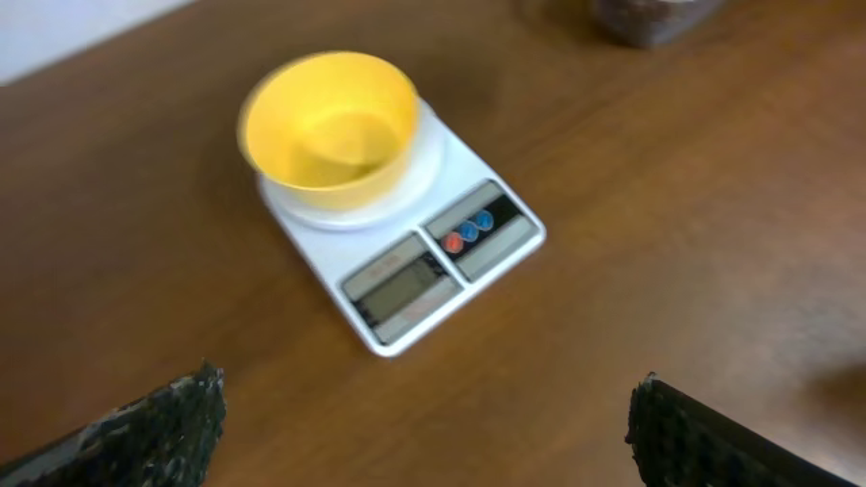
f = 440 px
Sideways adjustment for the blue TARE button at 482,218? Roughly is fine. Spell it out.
Right: four centimetres.
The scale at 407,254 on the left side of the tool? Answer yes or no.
Yes.
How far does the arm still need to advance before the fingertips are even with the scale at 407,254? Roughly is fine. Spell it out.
Twenty-one centimetres.
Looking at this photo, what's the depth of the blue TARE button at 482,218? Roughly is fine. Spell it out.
Thirty-three centimetres.
